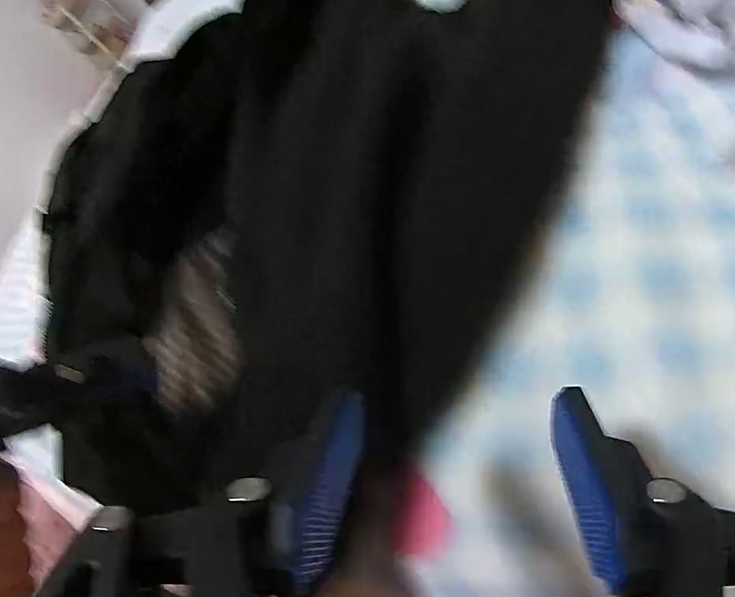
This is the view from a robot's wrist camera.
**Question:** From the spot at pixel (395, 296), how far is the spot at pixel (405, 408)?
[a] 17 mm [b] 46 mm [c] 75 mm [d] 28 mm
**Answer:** [b]

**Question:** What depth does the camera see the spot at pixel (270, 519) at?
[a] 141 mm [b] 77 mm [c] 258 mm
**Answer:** [b]

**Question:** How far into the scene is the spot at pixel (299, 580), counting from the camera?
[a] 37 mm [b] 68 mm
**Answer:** [b]

